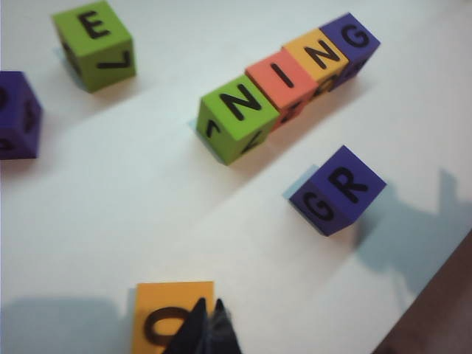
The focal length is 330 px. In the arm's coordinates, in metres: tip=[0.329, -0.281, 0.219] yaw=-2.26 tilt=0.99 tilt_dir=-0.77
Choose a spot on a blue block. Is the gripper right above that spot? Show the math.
Blue block: pixel (336, 195)
Going straight down, the gripper lands at: (195, 336)
Gap right in the image: about 0.103 m
Gap up in the image: about 0.106 m
Image right, in the arm's axes = (cos(yaw), sin(yaw)) = (cos(-2.26), sin(-2.26)) = (-0.636, -0.772)
Image up, in the arm's axes = (-sin(yaw), cos(yaw)) = (0.772, -0.636)
Move = gap right * image right + gap up * image up = 0.103 * (-0.636, -0.772) + 0.106 * (0.772, -0.636) = (0.016, -0.147) m
Goal = tip + move = (0.329, -0.281) + (0.016, -0.147) = (0.345, -0.428) m
Length of the move = sqrt(0.016^2 + (-0.147)^2) = 0.148 m
Lined up (within 0.02 m)? 0.148 >= 0.02, so no
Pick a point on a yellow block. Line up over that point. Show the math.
Yellow block: pixel (313, 51)
Going straight down, the gripper lands at: (195, 336)
Gap right in the image: about 0.092 m
Gap up in the image: about 0.257 m
Image right, in the arm's axes = (cos(yaw), sin(yaw)) = (cos(-2.26), sin(-2.26)) = (-0.636, -0.772)
Image up, in the arm's axes = (-sin(yaw), cos(yaw)) = (0.772, -0.636)
Move = gap right * image right + gap up * image up = 0.092 * (-0.636, -0.772) + 0.257 * (0.772, -0.636) = (0.140, -0.234) m
Goal = tip + move = (0.329, -0.281) + (0.140, -0.234) = (0.469, -0.515) m
Length of the move = sqrt(0.140^2 + (-0.234)^2) = 0.273 m
Lined up before moving (within 0.02 m)? 0.273 >= 0.02, so no
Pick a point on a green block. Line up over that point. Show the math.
Green block: pixel (237, 116)
Going straight down, the gripper lands at: (195, 336)
Gap right in the image: about 0.019 m
Gap up in the image: about 0.167 m
Image right, in the arm's axes = (cos(yaw), sin(yaw)) = (cos(-2.26), sin(-2.26)) = (-0.636, -0.772)
Image up, in the arm's axes = (-sin(yaw), cos(yaw)) = (0.772, -0.636)
Move = gap right * image right + gap up * image up = 0.019 * (-0.636, -0.772) + 0.167 * (0.772, -0.636) = (0.117, -0.121) m
Goal = tip + move = (0.329, -0.281) + (0.117, -0.121) = (0.446, -0.402) m
Length of the move = sqrt(0.117^2 + (-0.121)^2) = 0.168 m
Lined up before moving (within 0.02 m)? 0.168 >= 0.02, so no
